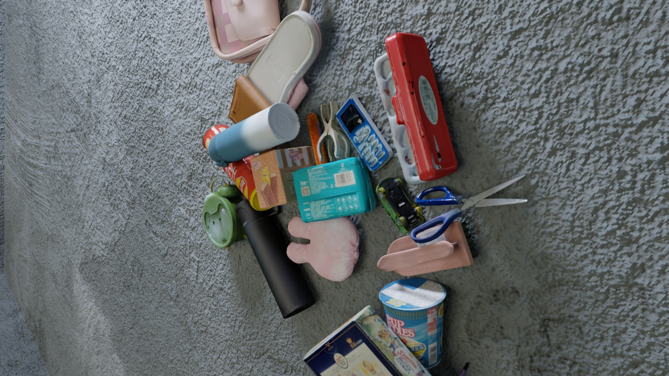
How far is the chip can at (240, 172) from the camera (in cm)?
96.6
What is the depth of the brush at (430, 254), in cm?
69.5
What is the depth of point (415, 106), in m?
0.62
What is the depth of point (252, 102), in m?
0.88
